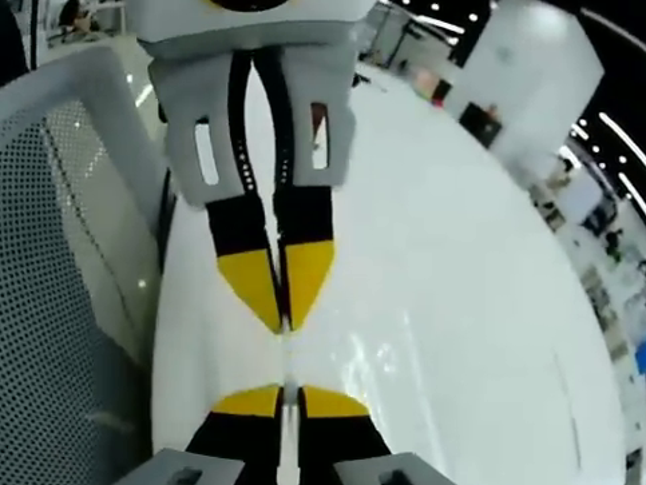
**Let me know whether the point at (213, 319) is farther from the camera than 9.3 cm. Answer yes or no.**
yes

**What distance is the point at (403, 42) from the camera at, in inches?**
Roughly 173 in.

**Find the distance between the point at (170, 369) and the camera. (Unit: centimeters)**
That's 15 cm.

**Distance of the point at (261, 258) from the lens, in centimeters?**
About 11 cm.

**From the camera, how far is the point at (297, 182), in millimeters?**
Close to 105 mm.

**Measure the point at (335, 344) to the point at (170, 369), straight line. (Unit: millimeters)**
Estimated: 127 mm.

